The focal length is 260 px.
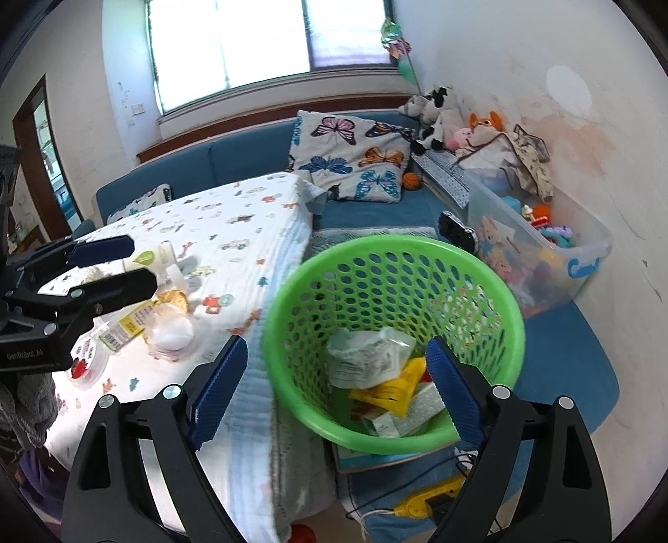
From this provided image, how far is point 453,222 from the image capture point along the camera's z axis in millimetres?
762

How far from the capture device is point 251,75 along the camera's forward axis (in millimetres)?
1529

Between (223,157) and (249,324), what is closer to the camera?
(249,324)

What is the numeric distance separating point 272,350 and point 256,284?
103mm

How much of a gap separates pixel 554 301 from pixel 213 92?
8.046 feet

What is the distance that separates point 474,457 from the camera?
324 mm

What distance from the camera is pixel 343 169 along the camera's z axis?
112.0 centimetres

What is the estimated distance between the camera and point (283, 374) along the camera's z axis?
210 mm

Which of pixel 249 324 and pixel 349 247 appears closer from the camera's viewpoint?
pixel 249 324

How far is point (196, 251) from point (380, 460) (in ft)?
1.49

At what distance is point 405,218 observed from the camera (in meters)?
0.97

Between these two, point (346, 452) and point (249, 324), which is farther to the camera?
point (346, 452)

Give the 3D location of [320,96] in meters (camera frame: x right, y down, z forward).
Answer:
(-0.118, -1.303, 1.628)

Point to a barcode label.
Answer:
[115,334]

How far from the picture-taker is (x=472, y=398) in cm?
6.8

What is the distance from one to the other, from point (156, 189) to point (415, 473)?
5.698ft

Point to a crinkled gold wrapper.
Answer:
(171, 299)

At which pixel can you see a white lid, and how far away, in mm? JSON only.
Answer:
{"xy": [171, 332], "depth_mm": 226}

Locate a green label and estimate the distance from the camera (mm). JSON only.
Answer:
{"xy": [149, 257], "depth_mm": 293}

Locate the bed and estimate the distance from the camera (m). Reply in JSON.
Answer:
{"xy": [251, 234], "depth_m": 0.404}

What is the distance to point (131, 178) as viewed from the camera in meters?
1.19

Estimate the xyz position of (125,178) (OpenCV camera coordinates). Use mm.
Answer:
(-1382, -594, 1182)

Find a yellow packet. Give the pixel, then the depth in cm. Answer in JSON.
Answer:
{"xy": [397, 389], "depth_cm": 28.7}
